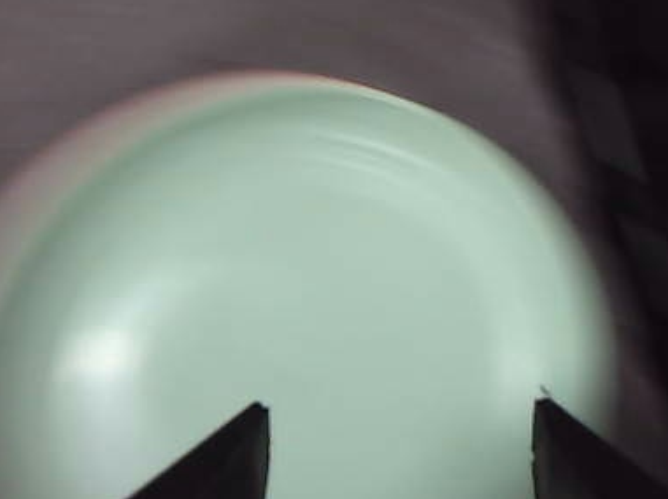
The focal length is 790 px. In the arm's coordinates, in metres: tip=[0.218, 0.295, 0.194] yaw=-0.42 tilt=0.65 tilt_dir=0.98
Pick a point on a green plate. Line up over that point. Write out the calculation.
Green plate: at (265, 349)
Where the gripper would land: (335, 443)
Error right in the image ~ -0.026 m
Error up in the image ~ 0.032 m
Image right, in the arm's axes = (cos(yaw), sin(yaw)) = (cos(-0.42), sin(-0.42)) = (0.913, -0.408)
Image up, in the arm's axes = (-sin(yaw), cos(yaw)) = (0.408, 0.913)
Move = error right * image right + error up * image up = -0.026 * (0.913, -0.408) + 0.032 * (0.408, 0.913) = (-0.011, 0.040) m
Target = tip + move = (0.218, 0.295) + (-0.011, 0.040) = (0.207, 0.335) m
Distance to move = sqrt((-0.011)**2 + 0.040**2) = 0.041 m
Lined up to begin with (within 0.02 m)? 0.041 >= 0.02, so no
